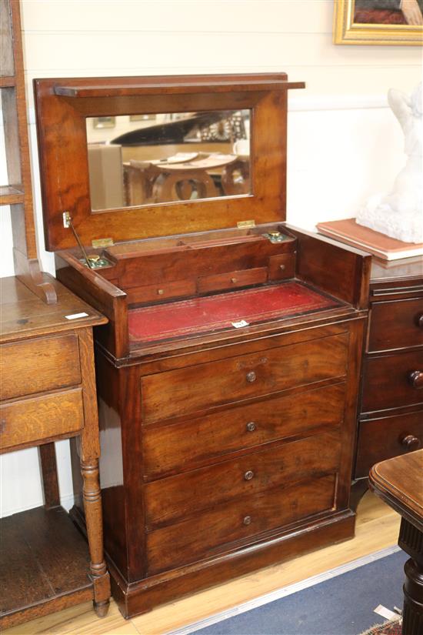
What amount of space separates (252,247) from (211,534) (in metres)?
0.93

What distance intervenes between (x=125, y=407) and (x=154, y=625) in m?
0.71

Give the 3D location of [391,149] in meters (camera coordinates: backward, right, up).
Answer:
(-3.02, 0.73, 0.68)

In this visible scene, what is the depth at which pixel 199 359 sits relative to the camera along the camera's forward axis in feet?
6.79

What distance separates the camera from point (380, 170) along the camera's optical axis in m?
3.03

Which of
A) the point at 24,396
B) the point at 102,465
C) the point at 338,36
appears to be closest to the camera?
the point at 24,396

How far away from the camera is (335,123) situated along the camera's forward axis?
2854mm

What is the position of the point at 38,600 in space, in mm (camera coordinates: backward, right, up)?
(-2145, -499, -815)

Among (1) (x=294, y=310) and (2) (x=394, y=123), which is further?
(2) (x=394, y=123)

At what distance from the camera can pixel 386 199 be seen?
2.80 meters

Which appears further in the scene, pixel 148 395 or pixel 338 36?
pixel 338 36

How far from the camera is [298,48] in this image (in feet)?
8.78

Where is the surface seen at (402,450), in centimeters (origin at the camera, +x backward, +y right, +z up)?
(-269, 69, -48)

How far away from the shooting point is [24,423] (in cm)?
190

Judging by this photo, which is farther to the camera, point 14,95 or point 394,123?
point 394,123

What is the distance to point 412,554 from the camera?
1473 mm

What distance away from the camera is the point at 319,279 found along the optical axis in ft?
8.05

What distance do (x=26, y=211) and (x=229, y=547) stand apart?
1.20 metres

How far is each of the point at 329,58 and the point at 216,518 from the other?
5.56 feet

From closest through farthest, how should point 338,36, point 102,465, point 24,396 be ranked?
point 24,396
point 102,465
point 338,36

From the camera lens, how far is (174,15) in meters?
2.42

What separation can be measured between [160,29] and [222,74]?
0.26m

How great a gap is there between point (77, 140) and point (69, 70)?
0.76 feet
